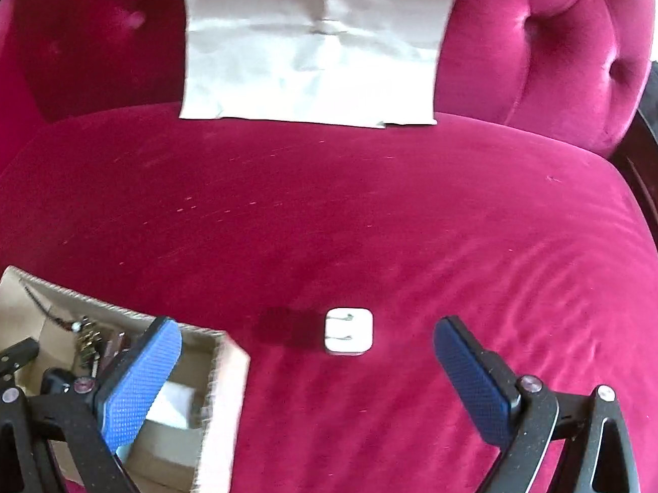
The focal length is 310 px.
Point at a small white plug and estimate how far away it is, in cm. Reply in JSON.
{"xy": [348, 331], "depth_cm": 18.2}
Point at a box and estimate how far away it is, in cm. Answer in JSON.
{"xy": [222, 388], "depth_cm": 13.8}
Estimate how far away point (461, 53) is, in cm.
29.6
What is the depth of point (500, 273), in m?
0.226
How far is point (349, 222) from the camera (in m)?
0.256
